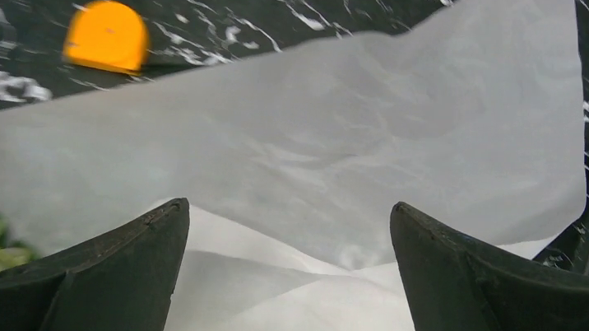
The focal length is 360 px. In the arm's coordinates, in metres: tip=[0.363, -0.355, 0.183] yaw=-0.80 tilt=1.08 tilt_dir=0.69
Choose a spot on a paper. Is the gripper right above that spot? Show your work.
Paper: pixel (311, 133)
Going straight down, the gripper lands at: (261, 222)
Gap right in the picture: about 0.044 m
Gap up in the picture: about 0.081 m
Picture right, in the arm's axes = (cos(yaw), sin(yaw)) = (cos(-0.80), sin(-0.80)) = (0.697, -0.717)
Picture up, in the arm's axes = (-sin(yaw), cos(yaw)) = (0.717, 0.697)
Move = gap right * picture right + gap up * picture up = 0.044 * (0.697, -0.717) + 0.081 * (0.717, 0.697) = (0.089, 0.025) m
New position = tip + move = (0.363, -0.355) + (0.089, 0.025) = (0.452, -0.330) m
Length of the move = sqrt(0.089^2 + 0.025^2) = 0.092 m
Lined up (within 0.02 m)? 0.092 >= 0.02, so no
